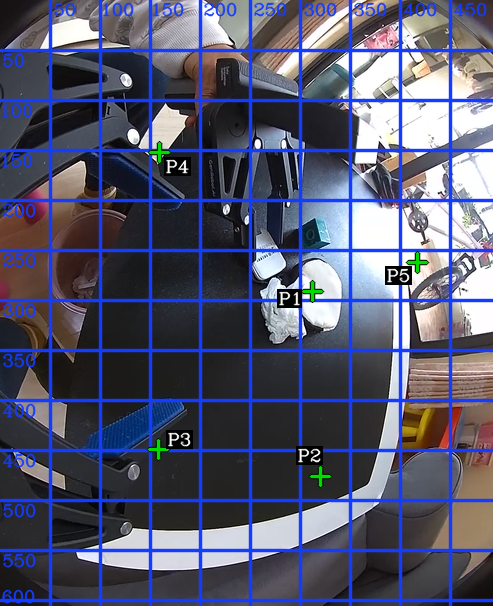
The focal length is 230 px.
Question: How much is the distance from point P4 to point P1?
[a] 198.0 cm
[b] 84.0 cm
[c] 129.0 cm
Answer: b

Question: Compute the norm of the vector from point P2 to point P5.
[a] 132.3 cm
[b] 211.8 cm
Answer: b

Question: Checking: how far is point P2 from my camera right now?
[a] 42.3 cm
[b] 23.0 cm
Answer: b

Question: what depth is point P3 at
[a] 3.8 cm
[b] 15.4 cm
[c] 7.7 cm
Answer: b

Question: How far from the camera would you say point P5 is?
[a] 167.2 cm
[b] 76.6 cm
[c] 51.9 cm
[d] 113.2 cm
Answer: a

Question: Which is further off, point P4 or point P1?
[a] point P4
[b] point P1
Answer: a

